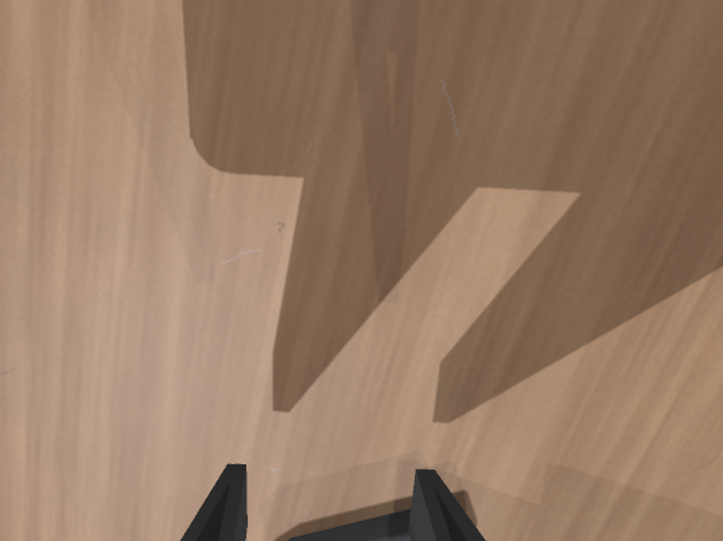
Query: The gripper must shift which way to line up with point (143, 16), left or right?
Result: left
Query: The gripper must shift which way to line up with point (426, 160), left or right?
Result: right
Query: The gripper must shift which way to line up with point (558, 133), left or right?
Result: right
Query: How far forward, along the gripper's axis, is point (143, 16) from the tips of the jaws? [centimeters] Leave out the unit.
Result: 2.0
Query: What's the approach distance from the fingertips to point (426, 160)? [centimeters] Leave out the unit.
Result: 1.9
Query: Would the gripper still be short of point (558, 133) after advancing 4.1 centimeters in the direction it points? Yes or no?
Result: No.
